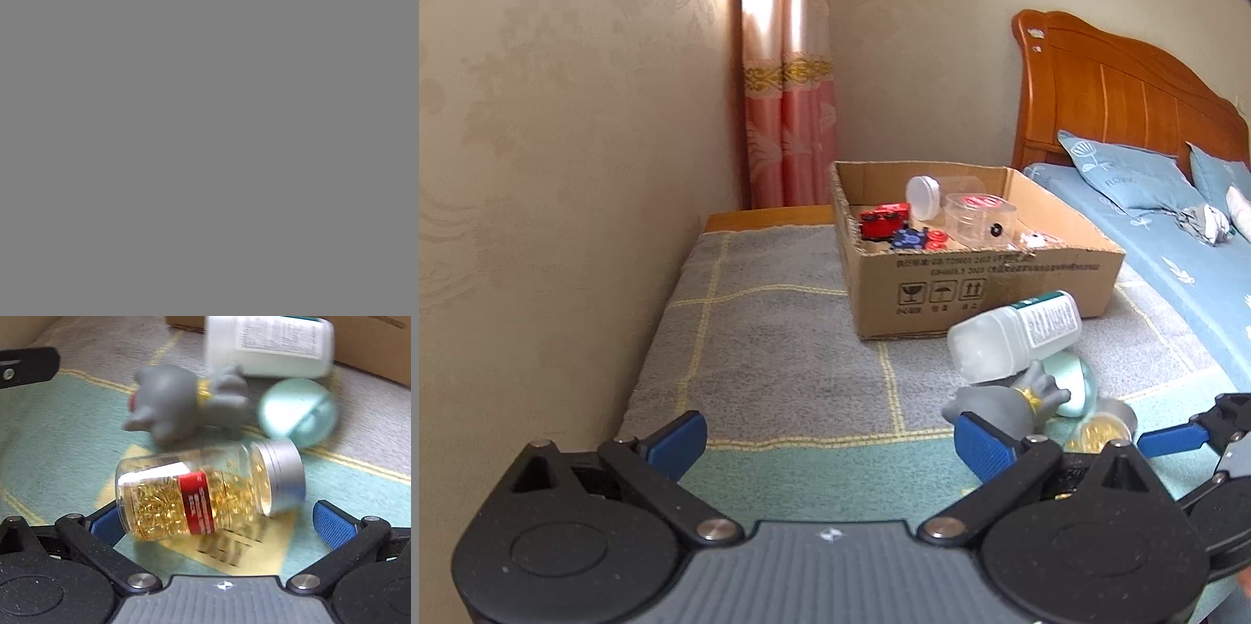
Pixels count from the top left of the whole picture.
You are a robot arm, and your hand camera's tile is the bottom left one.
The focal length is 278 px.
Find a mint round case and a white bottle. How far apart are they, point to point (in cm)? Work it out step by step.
Mint round case: pixel (298, 411), depth ≈ 17.5 cm
White bottle: pixel (268, 344), depth ≈ 16.5 cm
Gap across the image ≈ 4.6 cm
Depth gap = 17.5 - 16.5 = 1.0 cm
Total distance = √(gap across the image² + depth gap²) = √(4.6² + 1.0²) = 4.7 cm
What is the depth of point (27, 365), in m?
0.103
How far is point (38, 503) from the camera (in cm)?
15.8
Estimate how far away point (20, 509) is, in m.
0.154
